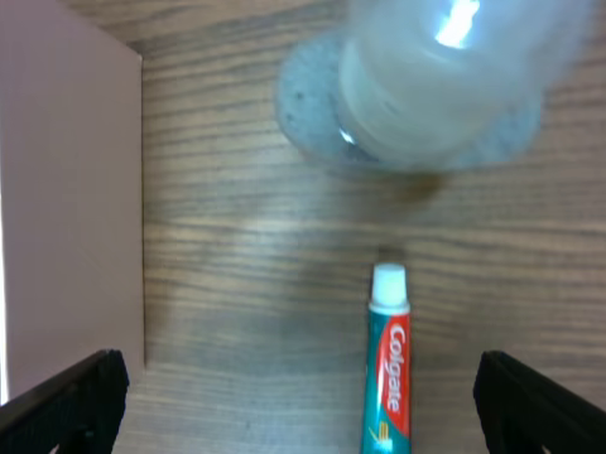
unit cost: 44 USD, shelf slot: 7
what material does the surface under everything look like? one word Wood
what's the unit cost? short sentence The unit cost is 44 USD.
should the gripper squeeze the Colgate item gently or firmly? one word Gently
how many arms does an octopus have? Eight arms
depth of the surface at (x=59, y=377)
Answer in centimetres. 8 cm
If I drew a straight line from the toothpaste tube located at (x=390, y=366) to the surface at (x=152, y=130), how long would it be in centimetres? 18 cm
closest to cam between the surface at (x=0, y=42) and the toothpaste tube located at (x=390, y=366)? the surface at (x=0, y=42)
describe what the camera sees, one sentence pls A small red and teal Colgate tube with a white cap lies on a wood-grain surface between two dark gripper tips, with a blurry translucent object behind it and a plain greyish panel on the left.
